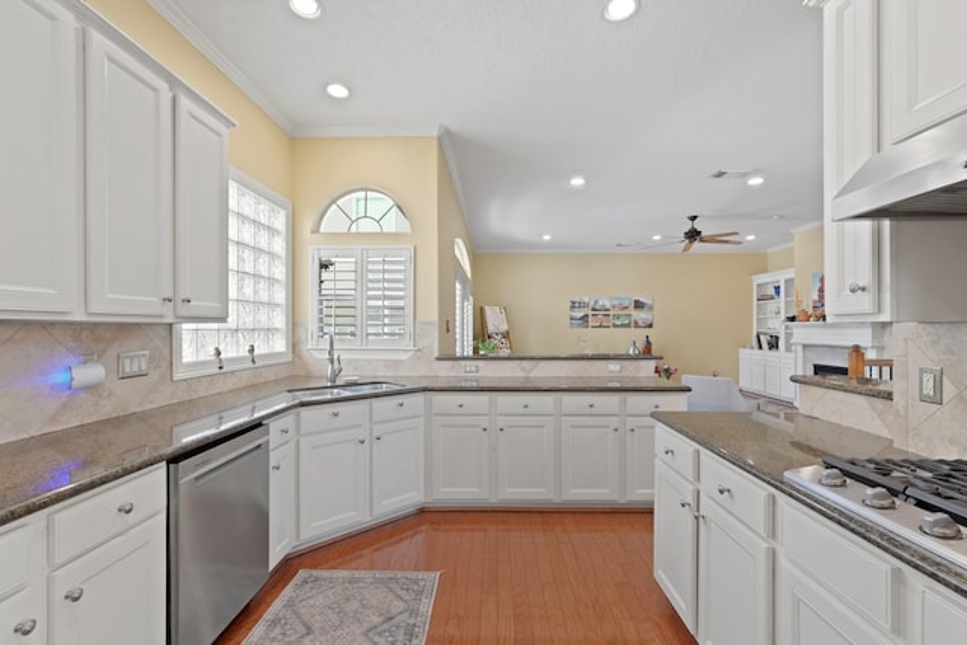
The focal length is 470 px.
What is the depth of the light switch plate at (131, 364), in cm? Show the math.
Endpoints: (117, 364), (149, 364)
Real size ≈ 14.5 cm
Size in the image = 149 − 117 = 32 px
Distance = focal length × real size / size in the image = 470 × 14.5 / 32 = 213.0 cm
